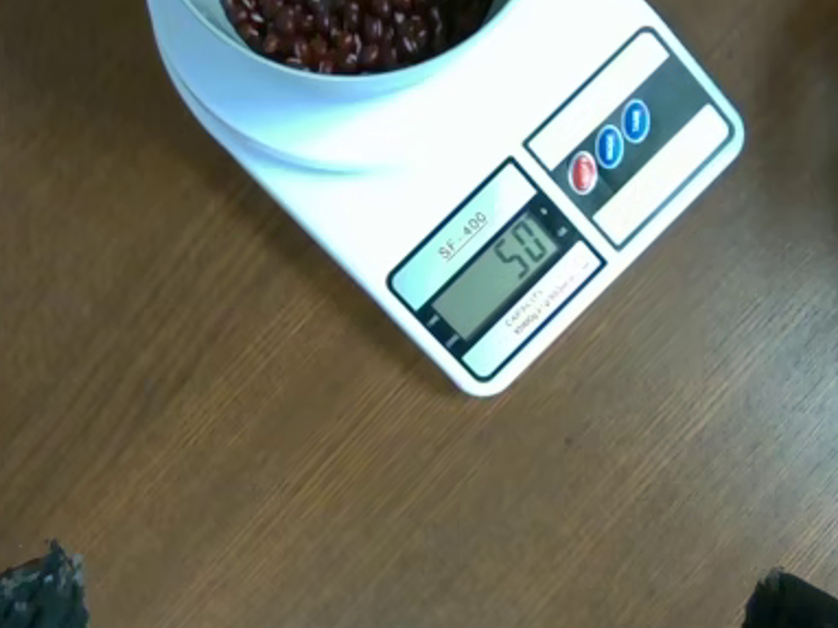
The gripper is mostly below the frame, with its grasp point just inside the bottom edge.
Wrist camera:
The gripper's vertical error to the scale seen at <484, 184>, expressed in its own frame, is 1.1 centimeters up.
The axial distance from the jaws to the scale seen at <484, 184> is 19.9 centimeters.
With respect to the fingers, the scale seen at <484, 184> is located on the right.
